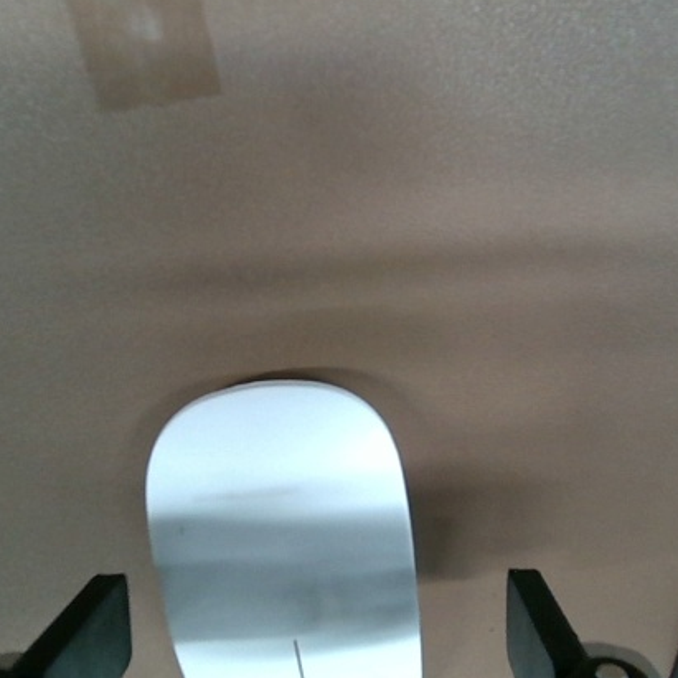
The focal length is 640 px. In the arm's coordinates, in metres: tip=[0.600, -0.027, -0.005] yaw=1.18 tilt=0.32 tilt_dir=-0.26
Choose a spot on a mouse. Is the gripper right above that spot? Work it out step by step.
Mouse: pixel (281, 515)
Spot straight below the gripper: (321, 583)
Error right in the image ≈ -0.008 m
Error up in the image ≈ 0.027 m
Image right, in the arm's axes = (cos(yaw), sin(yaw)) = (cos(1.18), sin(1.18)) = (0.381, 0.925)
Image up, in the arm's axes = (-sin(yaw), cos(yaw)) = (-0.925, 0.381)
Move = error right × image right + error up × image up = -0.008 × (0.381, 0.925) + 0.027 × (-0.925, 0.381) = (-0.028, 0.003) m
Target = tip + move = (0.600, -0.027) + (-0.028, 0.003) = (0.572, -0.024) m
Length of the move = √((-0.028)² + 0.003²) = 0.028 m
Lined up (within 0.02 m)? 0.028 ≥ 0.02, so no
